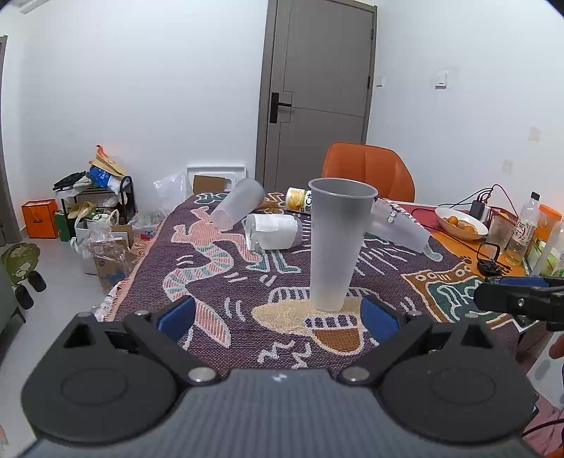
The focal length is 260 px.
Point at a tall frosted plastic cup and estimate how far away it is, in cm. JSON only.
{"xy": [341, 204], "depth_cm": 27.3}
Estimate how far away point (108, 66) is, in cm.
129.1
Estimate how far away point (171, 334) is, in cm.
10.1
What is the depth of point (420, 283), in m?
0.417
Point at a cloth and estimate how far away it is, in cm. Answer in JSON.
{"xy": [255, 314], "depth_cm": 33.9}
